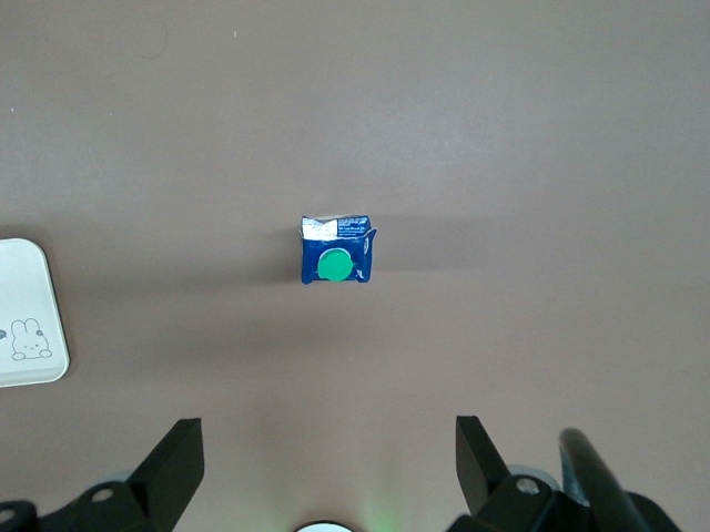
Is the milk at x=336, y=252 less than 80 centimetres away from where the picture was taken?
yes
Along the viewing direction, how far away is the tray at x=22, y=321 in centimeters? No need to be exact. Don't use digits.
sixty-four centimetres
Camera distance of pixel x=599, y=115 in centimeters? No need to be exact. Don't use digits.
fifty-nine centimetres
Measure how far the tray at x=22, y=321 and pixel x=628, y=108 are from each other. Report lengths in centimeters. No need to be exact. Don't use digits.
ninety-three centimetres
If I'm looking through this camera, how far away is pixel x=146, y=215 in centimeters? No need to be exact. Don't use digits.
sixty-two centimetres
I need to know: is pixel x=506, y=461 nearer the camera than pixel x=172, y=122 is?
no
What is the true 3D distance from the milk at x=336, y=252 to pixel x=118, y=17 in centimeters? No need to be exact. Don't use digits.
forty-seven centimetres
